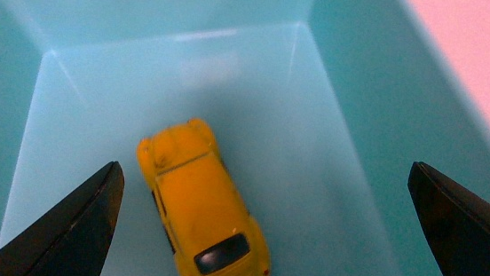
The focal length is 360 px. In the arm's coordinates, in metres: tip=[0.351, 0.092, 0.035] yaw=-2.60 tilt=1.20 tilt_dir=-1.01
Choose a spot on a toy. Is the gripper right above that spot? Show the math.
Toy: pixel (203, 209)
Where the gripper would land: (251, 246)
Offset right in the image ≈ -0.023 m
Offset up in the image ≈ 0.016 m
Image right, in the arm's axes = (cos(yaw), sin(yaw)) = (cos(-2.60), sin(-2.60)) = (-0.857, -0.516)
Image up, in the arm's axes = (-sin(yaw), cos(yaw)) = (0.516, -0.857)
Move = offset right * image right + offset up * image up = -0.023 * (-0.857, -0.516) + 0.016 * (0.516, -0.857) = (0.028, -0.002) m
Target = tip + move = (0.351, 0.092) + (0.028, -0.002) = (0.379, 0.090) m
Distance to move = sqrt(0.028^2 + (-0.002)^2) = 0.028 m
Lined up (within 0.02 m)? 0.028 >= 0.02, so no
